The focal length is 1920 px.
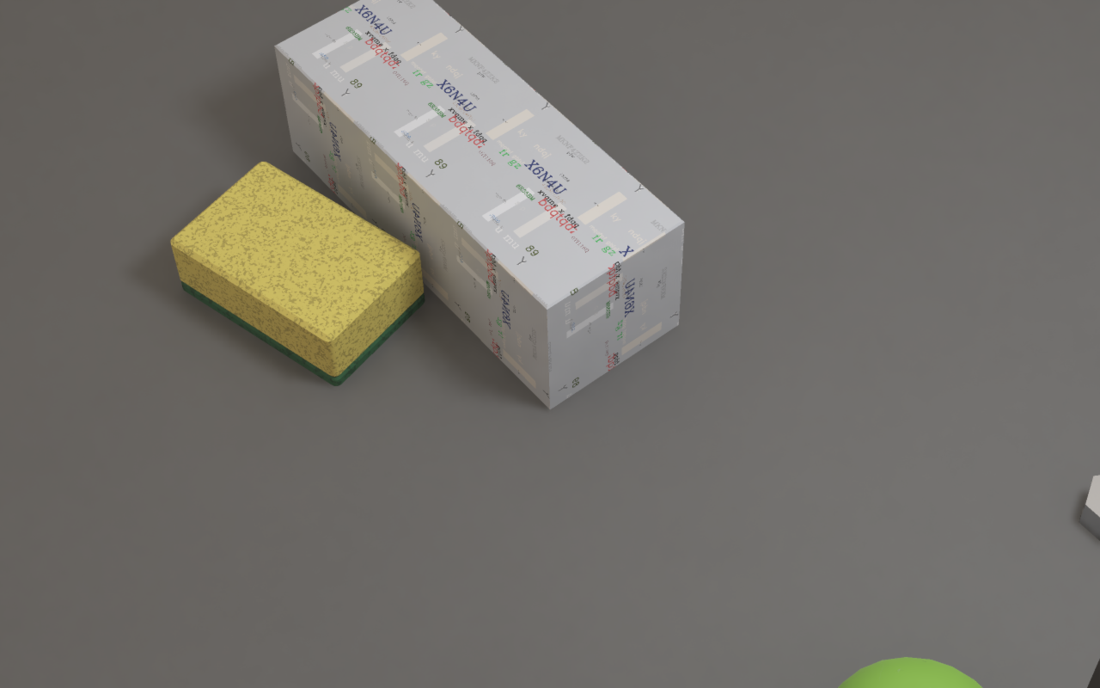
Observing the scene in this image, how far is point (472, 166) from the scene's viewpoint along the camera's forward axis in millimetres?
813

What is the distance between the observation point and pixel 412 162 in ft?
2.67

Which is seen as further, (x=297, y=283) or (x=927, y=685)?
(x=297, y=283)

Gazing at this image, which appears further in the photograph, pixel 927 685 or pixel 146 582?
pixel 146 582

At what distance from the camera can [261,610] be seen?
76.4 cm

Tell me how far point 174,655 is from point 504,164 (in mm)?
244

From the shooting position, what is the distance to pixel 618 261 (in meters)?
0.78

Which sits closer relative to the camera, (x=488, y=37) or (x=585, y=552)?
(x=585, y=552)

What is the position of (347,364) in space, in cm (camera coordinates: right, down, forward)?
(-8.7, 0.9, 82.6)

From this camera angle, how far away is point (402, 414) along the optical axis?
2.693 ft

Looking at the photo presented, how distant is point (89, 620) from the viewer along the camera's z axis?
0.76 metres

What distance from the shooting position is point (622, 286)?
79.3 centimetres

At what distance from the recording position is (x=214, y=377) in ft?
2.74

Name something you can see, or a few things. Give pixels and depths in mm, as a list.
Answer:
- sponge (299, 272): 826 mm

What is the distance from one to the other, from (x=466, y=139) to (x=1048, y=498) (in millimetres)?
286

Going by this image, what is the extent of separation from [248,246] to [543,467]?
163 millimetres

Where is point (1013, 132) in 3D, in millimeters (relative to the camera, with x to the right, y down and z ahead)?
(222, -101, 916)

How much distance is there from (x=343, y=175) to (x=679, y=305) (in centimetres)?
16.7
